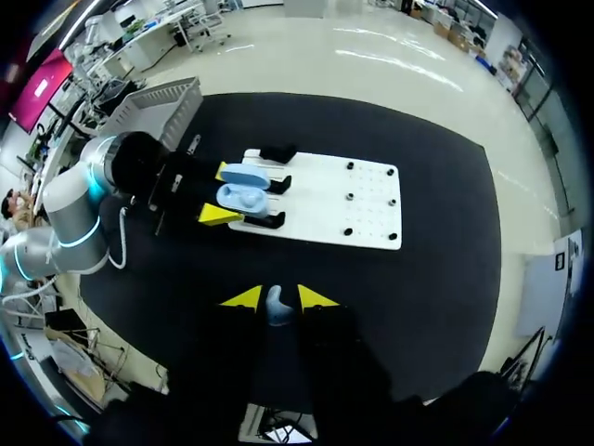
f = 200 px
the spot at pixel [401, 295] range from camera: 10.6in.
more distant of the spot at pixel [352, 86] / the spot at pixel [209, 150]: The spot at pixel [352, 86].
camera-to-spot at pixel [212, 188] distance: 7.4in.
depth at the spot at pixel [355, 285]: 11.1in.
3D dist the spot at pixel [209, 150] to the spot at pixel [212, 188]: 9.2in.
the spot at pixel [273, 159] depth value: 13.0in.
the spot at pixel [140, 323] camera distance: 11.1in.
